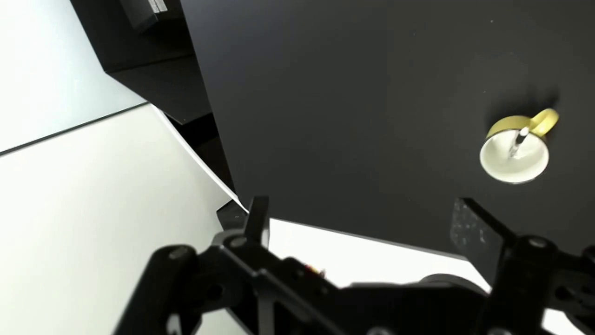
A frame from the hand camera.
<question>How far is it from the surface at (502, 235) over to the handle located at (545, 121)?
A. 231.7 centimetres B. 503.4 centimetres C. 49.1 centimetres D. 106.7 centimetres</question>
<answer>C</answer>
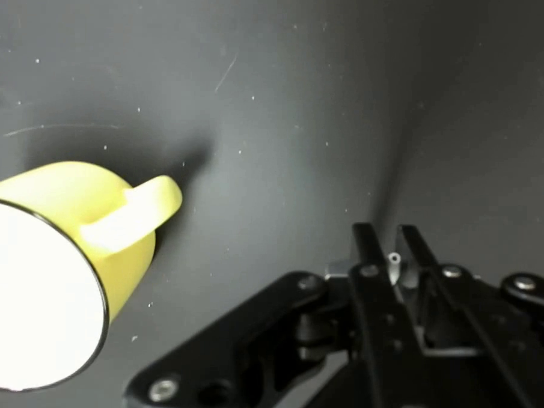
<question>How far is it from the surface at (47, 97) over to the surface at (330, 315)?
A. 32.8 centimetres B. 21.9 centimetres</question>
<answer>B</answer>
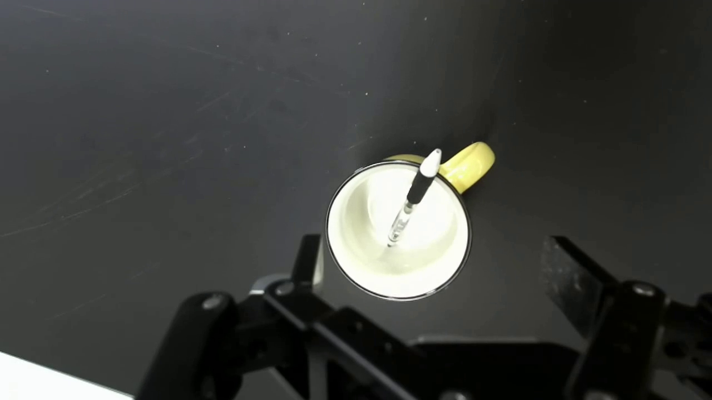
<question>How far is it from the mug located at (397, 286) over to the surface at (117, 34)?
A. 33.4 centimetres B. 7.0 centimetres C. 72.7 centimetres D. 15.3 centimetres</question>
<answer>A</answer>
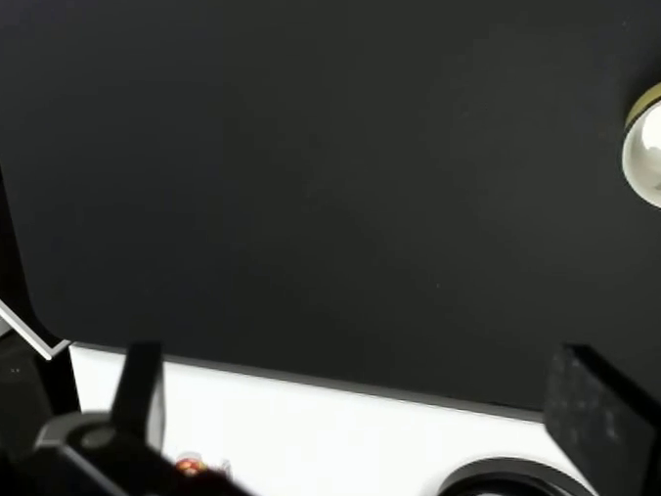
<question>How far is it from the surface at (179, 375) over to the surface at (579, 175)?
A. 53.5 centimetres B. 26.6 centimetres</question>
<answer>A</answer>
